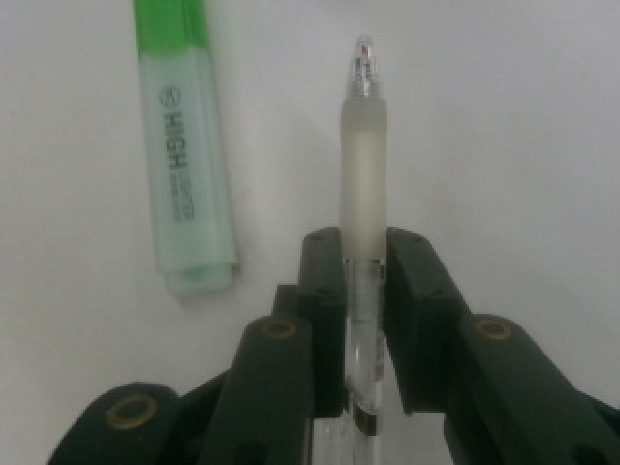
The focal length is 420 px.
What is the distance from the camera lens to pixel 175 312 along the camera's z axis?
0.467 ft

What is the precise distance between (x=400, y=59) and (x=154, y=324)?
0.127 metres

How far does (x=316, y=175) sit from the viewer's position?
14.6 centimetres

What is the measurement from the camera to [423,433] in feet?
0.418

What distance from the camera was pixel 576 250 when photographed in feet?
0.452

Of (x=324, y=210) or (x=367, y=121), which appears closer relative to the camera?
(x=367, y=121)

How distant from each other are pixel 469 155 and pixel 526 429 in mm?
112

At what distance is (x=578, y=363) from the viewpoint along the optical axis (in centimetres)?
13.3

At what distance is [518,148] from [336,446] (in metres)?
0.115

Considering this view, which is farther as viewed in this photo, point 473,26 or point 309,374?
point 473,26

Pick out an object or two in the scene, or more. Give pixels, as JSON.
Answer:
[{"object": "clear pen", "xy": [363, 146]}]

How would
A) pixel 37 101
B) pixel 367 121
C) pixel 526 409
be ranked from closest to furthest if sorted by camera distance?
pixel 526 409 < pixel 367 121 < pixel 37 101

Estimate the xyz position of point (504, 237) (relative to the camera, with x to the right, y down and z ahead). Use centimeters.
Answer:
(6.6, 0.2, 14.0)

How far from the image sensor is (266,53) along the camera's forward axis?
0.154 metres

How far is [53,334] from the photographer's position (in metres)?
0.144

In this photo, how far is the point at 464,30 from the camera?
15.1 centimetres

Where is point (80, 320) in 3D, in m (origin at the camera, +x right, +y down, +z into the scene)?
(-0.078, 0.030, 0.144)

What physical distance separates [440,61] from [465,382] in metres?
0.123
